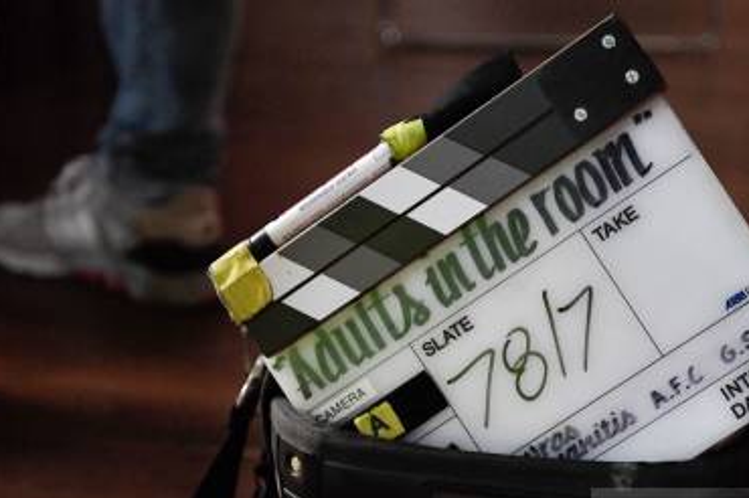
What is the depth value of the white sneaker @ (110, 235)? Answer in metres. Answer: Around 2.59 metres
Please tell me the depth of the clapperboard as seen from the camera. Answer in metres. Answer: Around 1.69 metres
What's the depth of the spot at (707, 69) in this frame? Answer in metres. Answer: Around 3.41 metres
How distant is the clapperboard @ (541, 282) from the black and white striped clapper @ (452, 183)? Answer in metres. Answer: Around 0.09 metres
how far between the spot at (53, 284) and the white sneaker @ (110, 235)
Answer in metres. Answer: Around 0.10 metres
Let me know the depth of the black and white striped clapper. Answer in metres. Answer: Around 1.67 metres
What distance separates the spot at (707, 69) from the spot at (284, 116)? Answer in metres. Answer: Around 0.59 metres
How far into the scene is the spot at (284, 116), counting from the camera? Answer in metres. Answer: Around 3.18 metres
